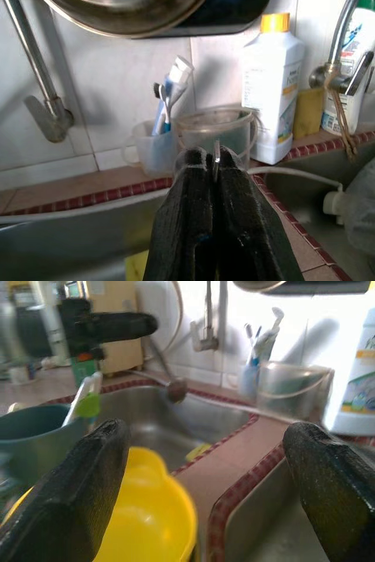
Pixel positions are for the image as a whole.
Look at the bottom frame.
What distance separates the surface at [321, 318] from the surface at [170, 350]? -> 42.4 cm
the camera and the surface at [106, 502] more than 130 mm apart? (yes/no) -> no
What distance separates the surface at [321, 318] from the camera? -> Approximately 43.2 cm.
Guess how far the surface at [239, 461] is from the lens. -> It's roughly 32.3 cm from the lens.
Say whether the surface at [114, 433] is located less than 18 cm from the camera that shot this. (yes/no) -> yes
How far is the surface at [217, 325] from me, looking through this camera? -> Roughly 58.6 cm.
